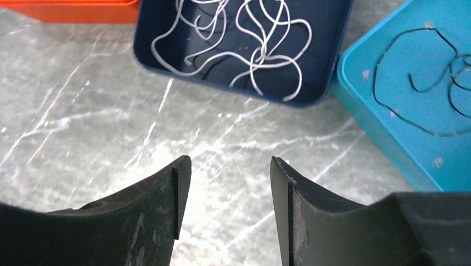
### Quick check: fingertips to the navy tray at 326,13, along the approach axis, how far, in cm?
Roughly 17.0 centimeters.

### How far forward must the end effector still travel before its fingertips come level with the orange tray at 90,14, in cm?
Roughly 18.3 centimeters.

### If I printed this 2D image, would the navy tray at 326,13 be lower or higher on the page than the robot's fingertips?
Higher.

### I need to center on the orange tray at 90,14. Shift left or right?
Left.

